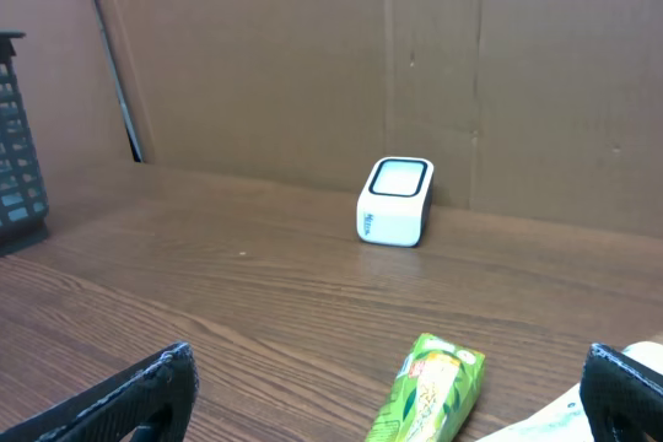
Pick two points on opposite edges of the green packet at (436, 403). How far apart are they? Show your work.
Actual size ≈ 5.2 cm
Edge pixels: (395, 383), (464, 417)
Size in the image = √((464 - 395)² + (417 - 383)²) = 77 px
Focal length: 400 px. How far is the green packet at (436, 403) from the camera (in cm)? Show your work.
Depth = focal length · actual size / size in the image = 400 · 5.2 / 77 = 27.0 cm
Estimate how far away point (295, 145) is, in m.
0.754
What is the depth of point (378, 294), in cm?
44.3
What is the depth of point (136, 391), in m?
0.073
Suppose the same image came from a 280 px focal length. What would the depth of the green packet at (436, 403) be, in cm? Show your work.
Depth = focal length · actual size / size in the image = 280 · 5.2 / 77 = 18.9 cm
